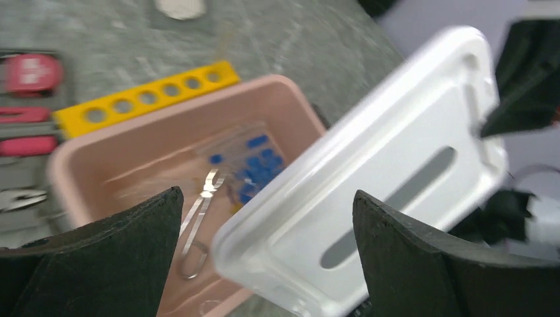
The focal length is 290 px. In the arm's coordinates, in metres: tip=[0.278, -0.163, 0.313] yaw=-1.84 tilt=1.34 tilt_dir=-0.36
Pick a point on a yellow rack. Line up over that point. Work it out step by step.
Yellow rack: at (94, 115)
Where the gripper would land: (234, 224)
Offset right in the image: about -0.152 m
Offset up in the image: about 0.141 m
Image right, in the arm's axes = (cos(yaw), sin(yaw)) = (cos(-1.84), sin(-1.84)) = (-0.266, -0.964)
Image up, in the arm's axes = (-sin(yaw), cos(yaw)) = (0.964, -0.266)
Move = offset right * image right + offset up * image up = -0.152 * (-0.266, -0.964) + 0.141 * (0.964, -0.266) = (0.176, 0.109) m
New position = tip + move = (0.278, -0.163) + (0.176, 0.109) = (0.454, -0.054) m
Length of the move = sqrt(0.176^2 + 0.109^2) = 0.207 m
Lined up to begin with (within 0.02 m)? 0.207 >= 0.02, so no
